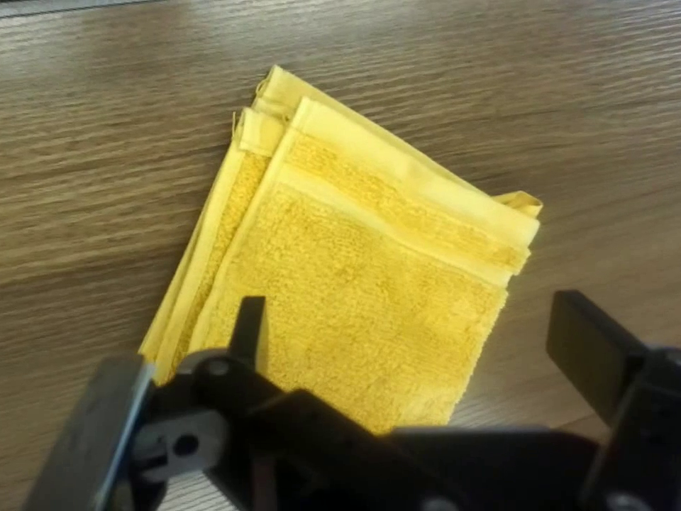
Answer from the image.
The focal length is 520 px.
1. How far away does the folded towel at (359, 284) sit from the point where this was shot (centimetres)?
26.4 centimetres.
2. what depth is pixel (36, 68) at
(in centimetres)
21.2 centimetres.
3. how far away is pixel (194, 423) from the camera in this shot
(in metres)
0.102 metres.
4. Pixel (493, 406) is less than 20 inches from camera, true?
Yes.
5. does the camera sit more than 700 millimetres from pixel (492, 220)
No.
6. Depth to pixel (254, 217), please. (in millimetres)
238 millimetres.
